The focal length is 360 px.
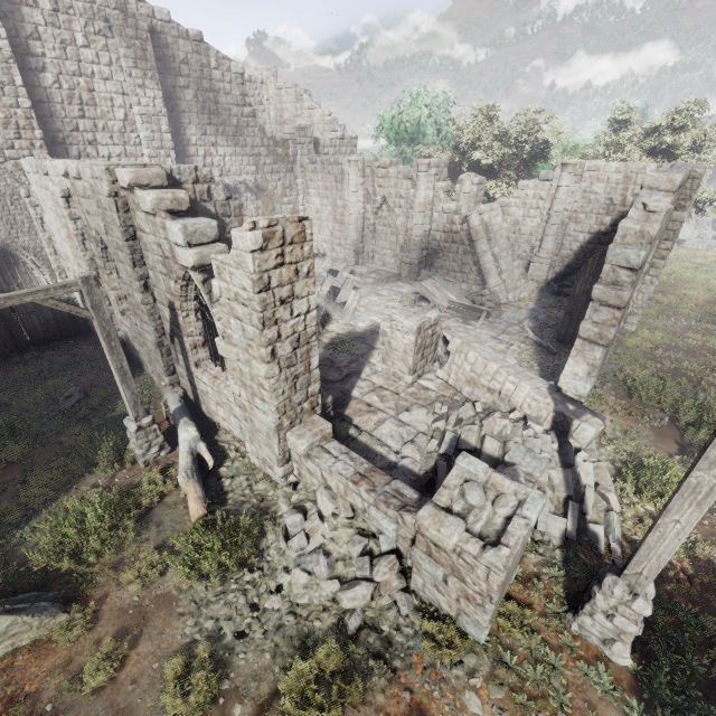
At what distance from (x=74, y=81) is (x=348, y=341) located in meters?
15.2

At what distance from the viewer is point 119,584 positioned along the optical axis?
6.41 meters

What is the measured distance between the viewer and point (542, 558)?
258 inches

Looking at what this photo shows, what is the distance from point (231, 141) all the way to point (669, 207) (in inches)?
792

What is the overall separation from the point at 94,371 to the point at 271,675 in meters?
13.1

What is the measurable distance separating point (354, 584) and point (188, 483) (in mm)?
4138

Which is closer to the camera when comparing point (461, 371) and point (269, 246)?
point (269, 246)

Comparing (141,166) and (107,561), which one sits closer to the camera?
(107,561)

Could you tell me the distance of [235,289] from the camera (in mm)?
6258

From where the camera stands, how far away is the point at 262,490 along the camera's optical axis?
8.09 m

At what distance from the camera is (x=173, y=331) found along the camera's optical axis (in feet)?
32.4

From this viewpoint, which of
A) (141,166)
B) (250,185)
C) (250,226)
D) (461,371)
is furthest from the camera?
(250,185)

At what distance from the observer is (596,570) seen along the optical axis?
6.39 metres

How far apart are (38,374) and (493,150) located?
1043 inches

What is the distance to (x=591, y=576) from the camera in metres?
6.27

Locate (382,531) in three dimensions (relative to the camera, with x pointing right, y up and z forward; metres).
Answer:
(0.44, -3.19, 6.57)

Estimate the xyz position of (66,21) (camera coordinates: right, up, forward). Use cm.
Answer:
(-1114, 1285, 1369)

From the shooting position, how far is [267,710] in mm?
4668

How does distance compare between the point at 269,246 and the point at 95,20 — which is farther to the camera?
the point at 95,20

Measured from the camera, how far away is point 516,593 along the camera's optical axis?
6051mm

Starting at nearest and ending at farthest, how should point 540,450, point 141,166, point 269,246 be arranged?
point 269,246, point 540,450, point 141,166

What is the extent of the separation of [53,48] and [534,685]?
23298mm

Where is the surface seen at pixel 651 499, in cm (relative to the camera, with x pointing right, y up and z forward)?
(608, -293, 741)
